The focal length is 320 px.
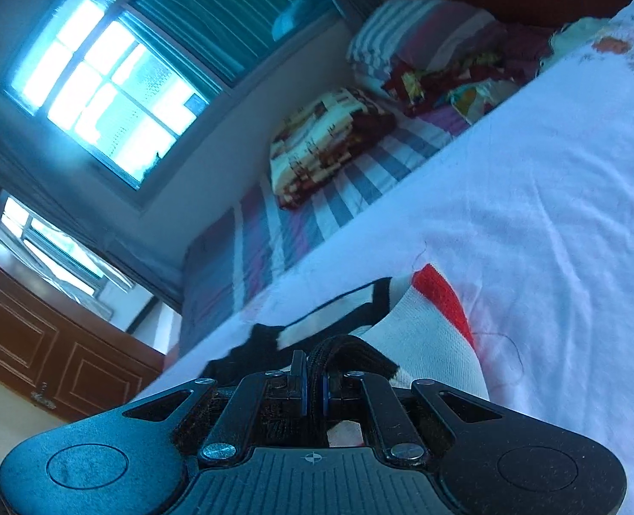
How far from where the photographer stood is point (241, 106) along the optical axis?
1.43 meters

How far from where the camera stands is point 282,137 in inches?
52.24

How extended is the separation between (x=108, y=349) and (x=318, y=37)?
241.2 centimetres

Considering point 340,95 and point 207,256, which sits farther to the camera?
point 207,256

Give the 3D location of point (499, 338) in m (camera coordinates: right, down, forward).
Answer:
(0.117, 0.049, 0.173)

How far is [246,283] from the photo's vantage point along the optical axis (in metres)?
1.05

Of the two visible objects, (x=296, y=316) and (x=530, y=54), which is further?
(x=530, y=54)

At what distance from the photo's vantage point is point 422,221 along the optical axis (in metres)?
0.28

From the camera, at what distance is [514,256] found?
197 mm

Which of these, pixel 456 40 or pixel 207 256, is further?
pixel 207 256

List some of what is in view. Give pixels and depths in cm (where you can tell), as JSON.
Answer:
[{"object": "striped pillow", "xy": [416, 34], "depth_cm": 84.2}, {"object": "window", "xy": [100, 85]}, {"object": "white sheet", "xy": [527, 192], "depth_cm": 21.6}, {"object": "patterned pillow", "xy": [322, 145], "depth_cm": 100.0}, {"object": "small garment", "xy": [433, 329], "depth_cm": 19.5}]

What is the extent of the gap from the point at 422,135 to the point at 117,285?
12.050ft

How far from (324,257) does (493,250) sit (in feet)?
0.61

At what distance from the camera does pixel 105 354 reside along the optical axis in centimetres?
184.4

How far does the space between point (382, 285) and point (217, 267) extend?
115.6cm

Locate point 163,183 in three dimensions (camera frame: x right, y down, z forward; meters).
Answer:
(-0.836, -0.415, 1.558)

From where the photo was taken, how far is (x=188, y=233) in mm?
1702

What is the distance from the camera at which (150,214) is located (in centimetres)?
160.3
